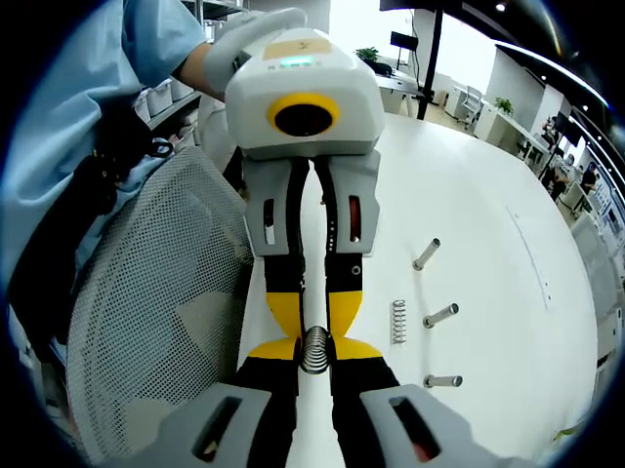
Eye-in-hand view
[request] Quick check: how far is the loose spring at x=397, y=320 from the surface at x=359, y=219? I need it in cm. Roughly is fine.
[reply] I get 16 centimeters.
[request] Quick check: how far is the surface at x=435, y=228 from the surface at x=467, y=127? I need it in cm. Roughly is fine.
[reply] I get 420 centimeters.
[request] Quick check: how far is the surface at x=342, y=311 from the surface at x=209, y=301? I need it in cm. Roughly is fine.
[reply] I get 19 centimeters.
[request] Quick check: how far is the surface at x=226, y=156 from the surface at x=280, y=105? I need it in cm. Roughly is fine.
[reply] I get 97 centimeters.
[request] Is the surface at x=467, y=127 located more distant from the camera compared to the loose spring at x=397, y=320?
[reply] yes
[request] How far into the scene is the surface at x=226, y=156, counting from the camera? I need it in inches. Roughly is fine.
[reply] I'd estimate 34 inches.
